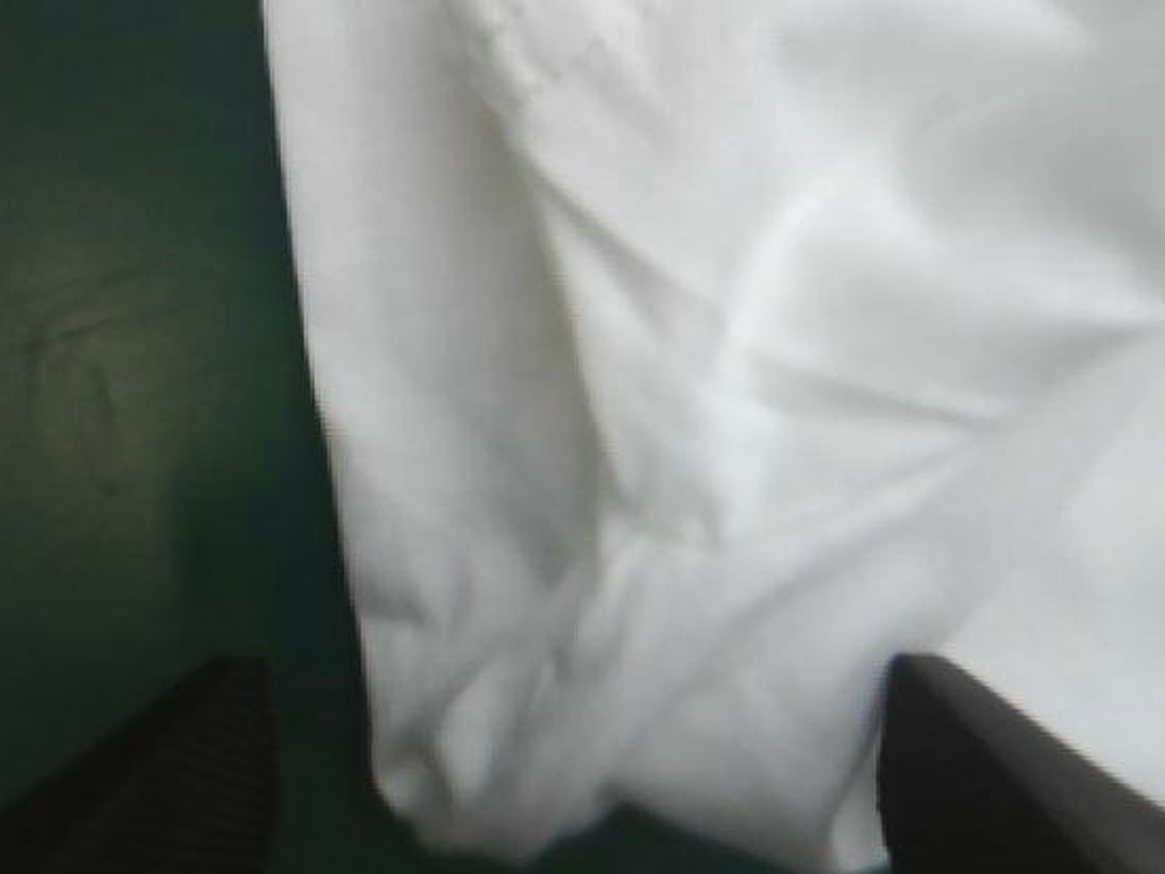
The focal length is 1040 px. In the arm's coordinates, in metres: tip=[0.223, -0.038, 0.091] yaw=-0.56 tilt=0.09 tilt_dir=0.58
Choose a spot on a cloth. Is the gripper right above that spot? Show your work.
Cloth: pixel (769, 347)
Going straight down, the gripper lands at: (583, 666)
Error right in the picture ~ 0.022 m
Error up in the picture ~ 0.042 m
Picture right, in the arm's axes = (cos(yaw), sin(yaw)) = (cos(-0.56), sin(-0.56)) = (0.847, -0.531)
Picture up, in the arm's axes = (-sin(yaw), cos(yaw)) = (0.531, 0.847)
Move = error right * picture right + error up * picture up = 0.022 * (0.847, -0.531) + 0.042 * (0.531, 0.847) = (0.041, 0.024) m
Goal = tip + move = (0.223, -0.038) + (0.041, 0.024) = (0.264, -0.014) m
Length of the move = sqrt(0.041**2 + 0.024**2) = 0.048 m
Lined up (within 0.02 m)? 0.048 >= 0.02, so no
